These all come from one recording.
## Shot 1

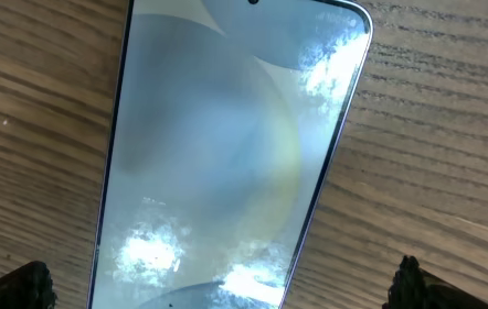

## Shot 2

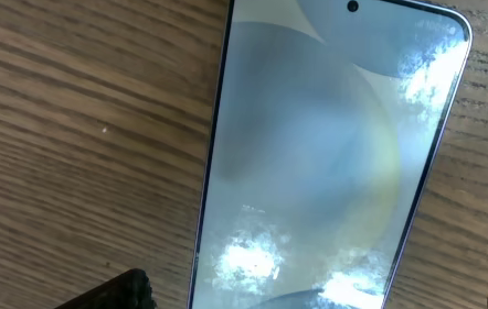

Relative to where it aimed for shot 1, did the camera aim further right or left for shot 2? left
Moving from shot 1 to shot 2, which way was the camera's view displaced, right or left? left
